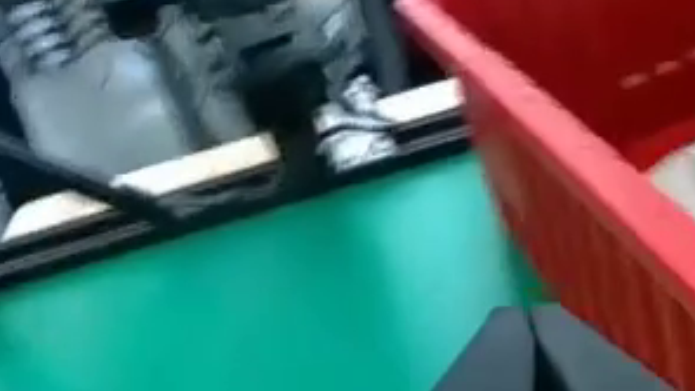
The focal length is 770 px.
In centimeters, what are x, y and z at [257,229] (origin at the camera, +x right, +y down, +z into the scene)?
(-8.5, 3.5, 77.5)

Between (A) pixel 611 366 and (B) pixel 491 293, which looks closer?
(A) pixel 611 366

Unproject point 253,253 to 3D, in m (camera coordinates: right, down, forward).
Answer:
(-0.086, 0.055, 0.738)

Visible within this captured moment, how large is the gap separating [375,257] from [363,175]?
139 millimetres

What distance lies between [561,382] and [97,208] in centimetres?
80.4

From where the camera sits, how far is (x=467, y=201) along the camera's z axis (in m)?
0.713

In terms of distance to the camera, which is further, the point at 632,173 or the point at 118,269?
the point at 118,269

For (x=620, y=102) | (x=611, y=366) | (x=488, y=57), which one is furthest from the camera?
(x=620, y=102)

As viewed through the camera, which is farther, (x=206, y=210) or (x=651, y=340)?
(x=206, y=210)

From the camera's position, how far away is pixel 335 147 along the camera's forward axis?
2.640 feet

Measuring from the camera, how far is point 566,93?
0.604 meters

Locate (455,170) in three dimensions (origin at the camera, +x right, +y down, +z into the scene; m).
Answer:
(0.112, -0.025, 0.767)

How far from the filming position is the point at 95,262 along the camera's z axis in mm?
803

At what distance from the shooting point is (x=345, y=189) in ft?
2.603

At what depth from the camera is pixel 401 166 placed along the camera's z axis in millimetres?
792

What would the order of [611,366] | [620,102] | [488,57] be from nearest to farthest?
[611,366] → [488,57] → [620,102]

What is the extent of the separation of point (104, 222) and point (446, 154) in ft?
1.173

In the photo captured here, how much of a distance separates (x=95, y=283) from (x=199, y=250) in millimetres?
103

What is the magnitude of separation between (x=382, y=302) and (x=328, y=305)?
0.047m

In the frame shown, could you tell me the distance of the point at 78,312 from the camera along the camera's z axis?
2.397ft

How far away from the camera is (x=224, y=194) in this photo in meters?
0.817

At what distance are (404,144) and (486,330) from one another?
71.3cm

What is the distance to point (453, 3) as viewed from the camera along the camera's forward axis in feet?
1.854
